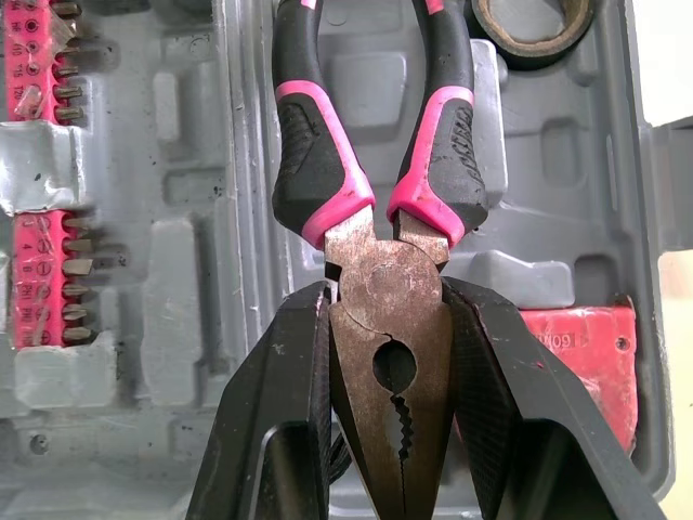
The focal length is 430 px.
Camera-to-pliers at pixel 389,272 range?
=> The pliers at pixel 389,272 lie at roughly 8.9 cm from the camera.
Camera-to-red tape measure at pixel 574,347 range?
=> The red tape measure at pixel 574,347 lies at roughly 13.3 cm from the camera.
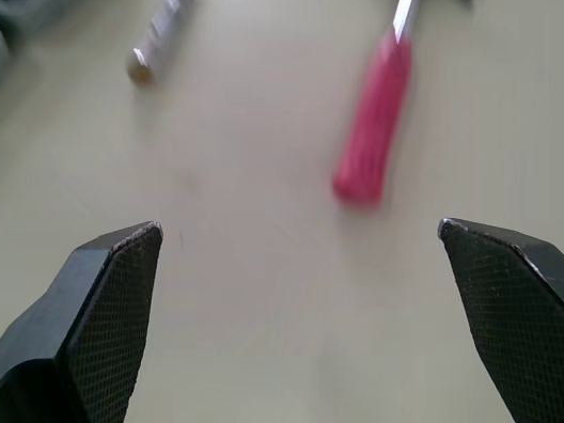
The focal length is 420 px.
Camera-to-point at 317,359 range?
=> The point at 317,359 lies at roughly 16.7 cm from the camera.
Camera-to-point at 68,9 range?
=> The point at 68,9 lies at roughly 23.9 cm from the camera.
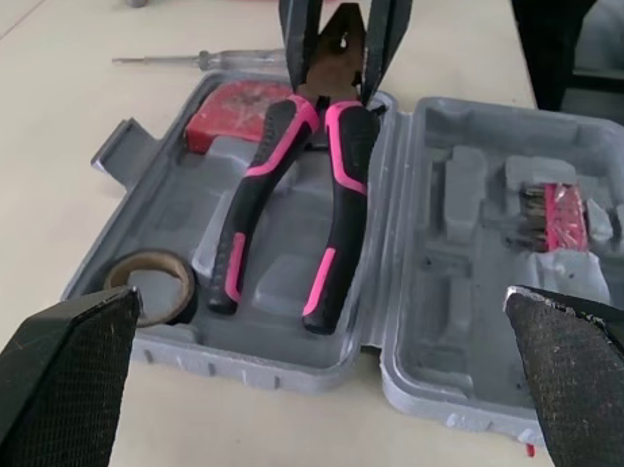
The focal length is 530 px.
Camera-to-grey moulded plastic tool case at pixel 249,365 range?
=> The grey moulded plastic tool case at pixel 249,365 lies at roughly 18.9 cm from the camera.
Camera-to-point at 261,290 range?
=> The point at 261,290 lies at roughly 22.8 cm from the camera.
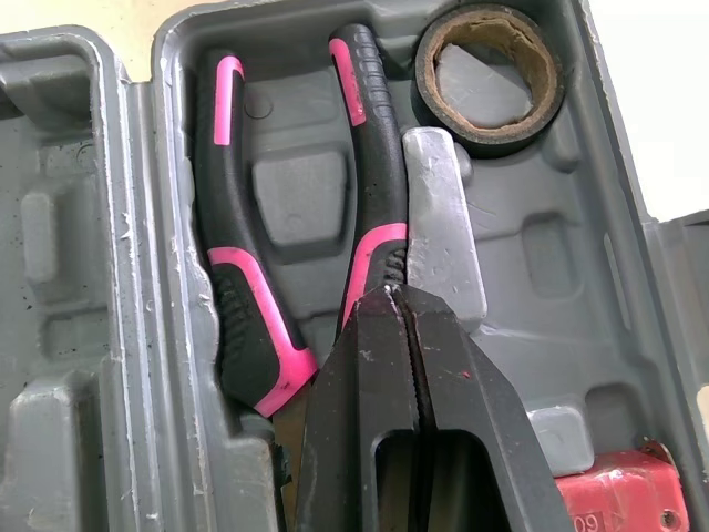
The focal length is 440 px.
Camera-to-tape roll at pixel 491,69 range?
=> The tape roll at pixel 491,69 lies at roughly 12.5 cm from the camera.
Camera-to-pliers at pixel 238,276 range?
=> The pliers at pixel 238,276 lie at roughly 10.9 cm from the camera.
